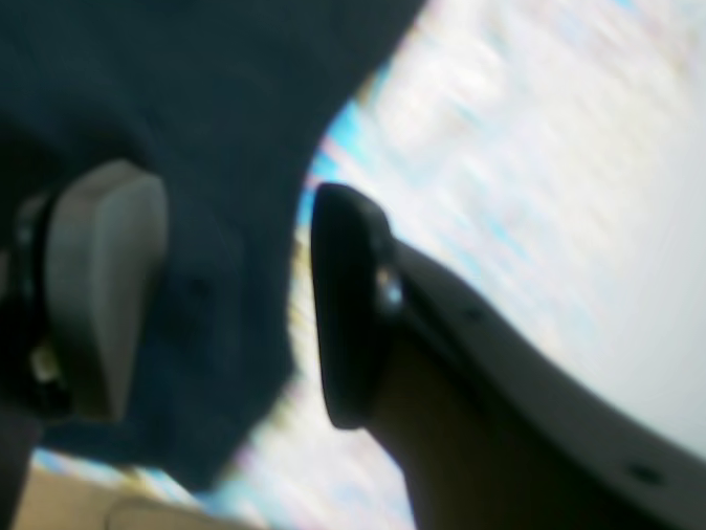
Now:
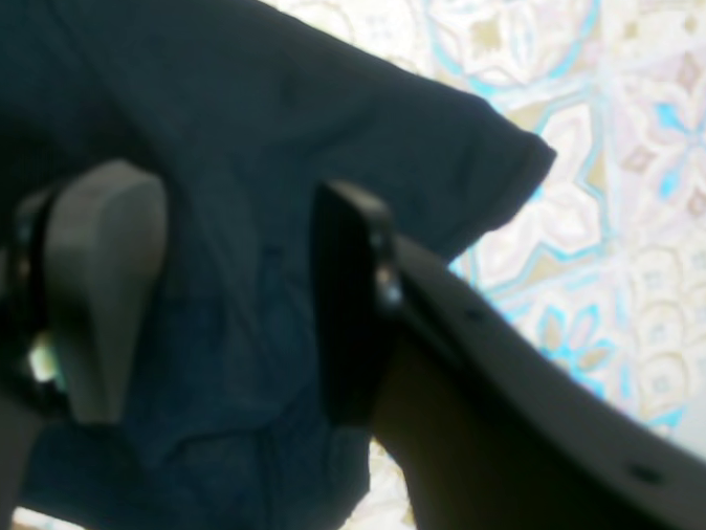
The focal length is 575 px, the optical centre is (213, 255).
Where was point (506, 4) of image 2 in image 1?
out of view
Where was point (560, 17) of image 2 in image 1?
out of view
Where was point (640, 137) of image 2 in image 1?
out of view
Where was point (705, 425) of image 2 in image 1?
[628, 273]
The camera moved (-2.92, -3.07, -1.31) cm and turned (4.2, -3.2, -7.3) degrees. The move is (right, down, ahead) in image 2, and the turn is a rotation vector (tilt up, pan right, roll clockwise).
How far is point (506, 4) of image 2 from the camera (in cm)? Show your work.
Match in image 1: out of view, so can't triangulate
Depth by eye ≈ 24.4 cm
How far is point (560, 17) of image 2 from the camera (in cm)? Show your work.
Match in image 1: out of view, so can't triangulate
Depth by eye ≈ 25.1 cm
